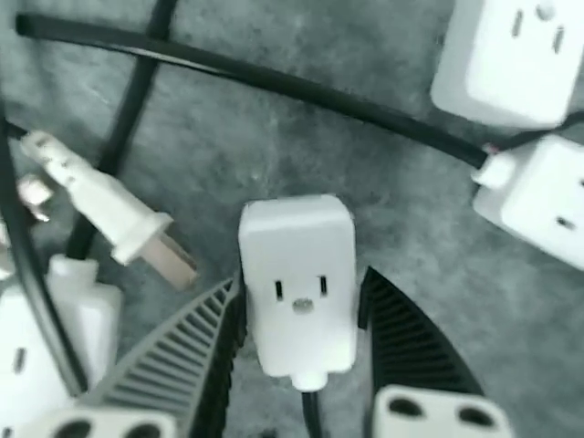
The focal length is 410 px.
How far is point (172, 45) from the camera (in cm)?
10.7
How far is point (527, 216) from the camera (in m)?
0.119
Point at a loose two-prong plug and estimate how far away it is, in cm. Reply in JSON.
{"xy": [109, 205], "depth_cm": 10.3}
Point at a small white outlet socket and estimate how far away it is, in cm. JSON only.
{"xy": [297, 275], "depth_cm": 10.5}
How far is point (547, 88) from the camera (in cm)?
10.5
